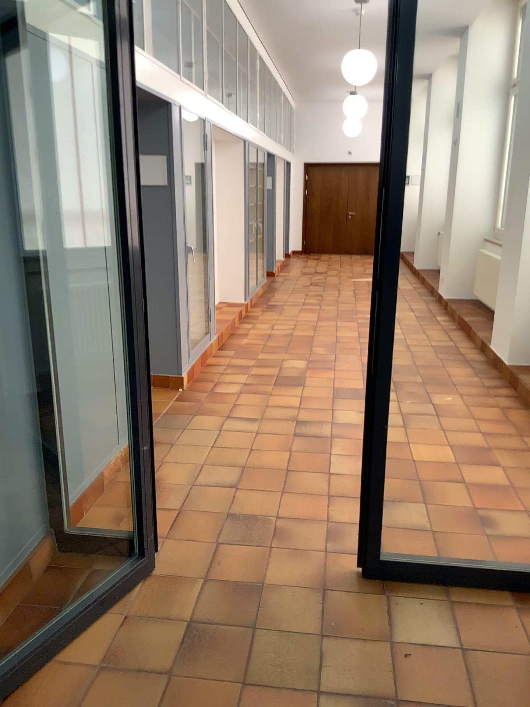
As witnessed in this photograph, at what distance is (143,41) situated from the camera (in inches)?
134

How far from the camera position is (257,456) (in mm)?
3523

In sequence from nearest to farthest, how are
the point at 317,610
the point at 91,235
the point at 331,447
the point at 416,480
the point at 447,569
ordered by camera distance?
1. the point at 317,610
2. the point at 447,569
3. the point at 91,235
4. the point at 416,480
5. the point at 331,447

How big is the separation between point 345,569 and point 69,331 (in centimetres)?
160

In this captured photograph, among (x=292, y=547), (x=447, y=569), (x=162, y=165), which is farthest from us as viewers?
(x=162, y=165)

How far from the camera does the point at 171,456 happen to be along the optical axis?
355 cm

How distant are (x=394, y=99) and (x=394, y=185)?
0.93 ft

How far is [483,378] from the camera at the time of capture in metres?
4.95

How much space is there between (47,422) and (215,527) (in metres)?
0.94

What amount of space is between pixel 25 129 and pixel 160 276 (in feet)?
7.78

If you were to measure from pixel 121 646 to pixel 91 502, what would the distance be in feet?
3.51

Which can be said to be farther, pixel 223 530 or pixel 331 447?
pixel 331 447

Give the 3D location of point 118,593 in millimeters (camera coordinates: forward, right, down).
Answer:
(2328, -576, 984)

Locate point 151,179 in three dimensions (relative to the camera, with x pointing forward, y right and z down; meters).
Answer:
(4.40, -0.84, -1.25)

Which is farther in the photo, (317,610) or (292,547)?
(292,547)

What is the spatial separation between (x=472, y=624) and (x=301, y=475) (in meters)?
1.29

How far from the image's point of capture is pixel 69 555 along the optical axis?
2613 mm

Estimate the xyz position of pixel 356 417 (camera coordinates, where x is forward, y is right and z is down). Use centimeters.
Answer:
(407, 64, 49)

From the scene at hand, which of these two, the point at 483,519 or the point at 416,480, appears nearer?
the point at 483,519

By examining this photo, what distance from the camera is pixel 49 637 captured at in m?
2.04

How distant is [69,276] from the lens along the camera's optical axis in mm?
2648

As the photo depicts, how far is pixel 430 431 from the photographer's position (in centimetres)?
391

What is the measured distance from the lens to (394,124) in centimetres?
196
